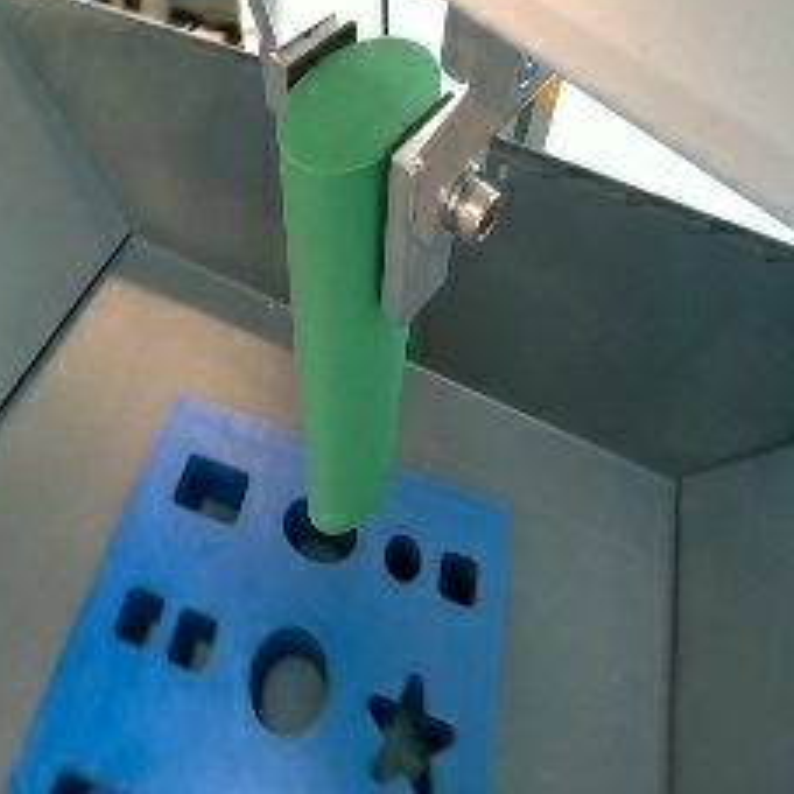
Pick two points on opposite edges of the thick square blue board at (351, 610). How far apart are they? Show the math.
True span ≈ 23.7 cm
Edge pixels: (87, 593), (502, 620)
Apparent span = sqrt((502 - 87)^2 + (620 - 593)^2) = 416 px
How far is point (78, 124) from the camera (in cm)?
47.8
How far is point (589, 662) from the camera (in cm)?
34.5
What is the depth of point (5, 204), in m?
0.443
